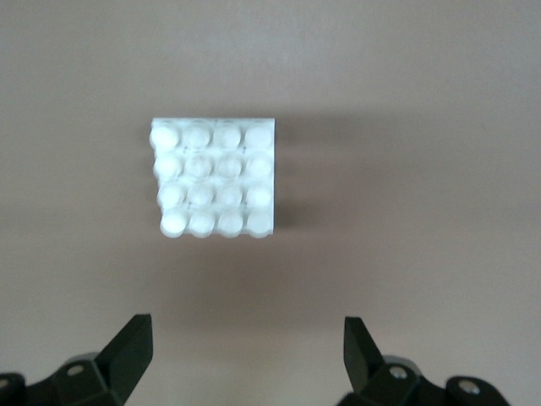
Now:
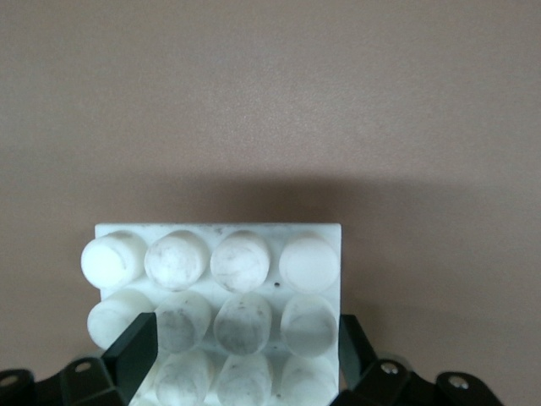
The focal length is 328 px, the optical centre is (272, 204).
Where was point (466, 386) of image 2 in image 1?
on the gripper
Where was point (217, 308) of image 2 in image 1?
[216, 159]
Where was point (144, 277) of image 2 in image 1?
[180, 145]
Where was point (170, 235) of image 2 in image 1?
[193, 123]
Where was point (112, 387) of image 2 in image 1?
on the gripper
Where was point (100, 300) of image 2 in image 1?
[157, 162]
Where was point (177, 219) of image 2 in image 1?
[194, 117]
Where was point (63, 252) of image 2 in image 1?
[136, 137]
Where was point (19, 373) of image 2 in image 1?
on the gripper
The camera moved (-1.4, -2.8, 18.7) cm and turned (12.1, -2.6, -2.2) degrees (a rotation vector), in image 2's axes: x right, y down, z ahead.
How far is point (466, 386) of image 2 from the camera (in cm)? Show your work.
Same point in image 1: it moves with the camera, so can't triangulate
Estimated depth ~ 9.4 cm
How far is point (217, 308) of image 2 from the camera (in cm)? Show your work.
Same point in image 1: (216, 159)
Lens distortion: small
Corrected for the turn = (216, 159) rotated by (-12.1, 2.6, 2.2) degrees = (232, 227)
Parallax in y = 227 - 308 = -81 px
Pixels from centre = 227 - 204 = 23 px
Depth = (focal length * move down - pixels from centre * move ahead) / parallax = (328 * (-2.8) - 23 * 18.7) / (-81) = (-918.4 - 430.1) / (-81) = -1348.5 / (-81) = 16.6 cm
